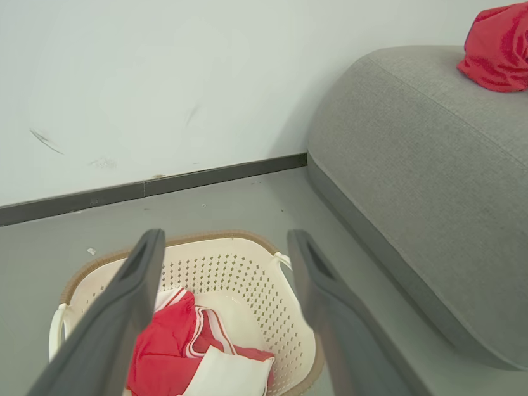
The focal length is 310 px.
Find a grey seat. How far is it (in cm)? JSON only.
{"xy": [478, 178], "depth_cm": 41.2}
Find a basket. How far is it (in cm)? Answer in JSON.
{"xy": [222, 264], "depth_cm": 50.2}
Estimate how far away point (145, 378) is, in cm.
40.4
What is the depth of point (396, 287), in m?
0.628
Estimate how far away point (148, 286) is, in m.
0.087
